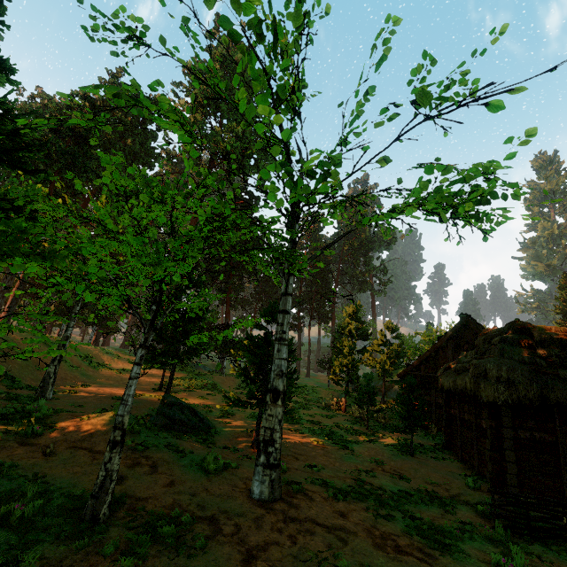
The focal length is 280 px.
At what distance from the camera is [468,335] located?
19812 millimetres

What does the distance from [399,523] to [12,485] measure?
8851 mm

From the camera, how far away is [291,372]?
12.2m

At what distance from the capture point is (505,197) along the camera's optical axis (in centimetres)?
768

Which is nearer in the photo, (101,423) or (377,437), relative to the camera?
(101,423)

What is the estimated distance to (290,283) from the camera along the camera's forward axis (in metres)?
8.59

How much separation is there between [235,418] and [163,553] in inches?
503

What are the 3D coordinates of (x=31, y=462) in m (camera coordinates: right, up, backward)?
(-6.37, -4.51, -7.16)

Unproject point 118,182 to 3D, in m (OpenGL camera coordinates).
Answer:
(-2.75, 1.67, -4.72)

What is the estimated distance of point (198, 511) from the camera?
19.8ft

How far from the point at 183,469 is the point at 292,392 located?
7959mm

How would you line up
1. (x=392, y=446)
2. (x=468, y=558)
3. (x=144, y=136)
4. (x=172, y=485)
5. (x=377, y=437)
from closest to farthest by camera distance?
(x=468, y=558), (x=172, y=485), (x=392, y=446), (x=377, y=437), (x=144, y=136)

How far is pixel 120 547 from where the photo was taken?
465 centimetres

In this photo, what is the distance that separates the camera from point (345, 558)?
5.05 metres

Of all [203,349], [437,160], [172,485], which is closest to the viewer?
[172,485]

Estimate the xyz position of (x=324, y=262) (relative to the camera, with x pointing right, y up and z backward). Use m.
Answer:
(8.84, 4.47, -60.81)

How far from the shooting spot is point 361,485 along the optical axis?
971cm

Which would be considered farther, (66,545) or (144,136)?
(144,136)

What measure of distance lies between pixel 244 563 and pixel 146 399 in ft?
52.8

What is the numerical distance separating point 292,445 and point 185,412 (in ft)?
17.3

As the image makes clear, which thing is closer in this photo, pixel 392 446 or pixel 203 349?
pixel 392 446

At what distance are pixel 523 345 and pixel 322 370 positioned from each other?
66.6m

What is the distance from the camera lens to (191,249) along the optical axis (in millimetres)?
3924
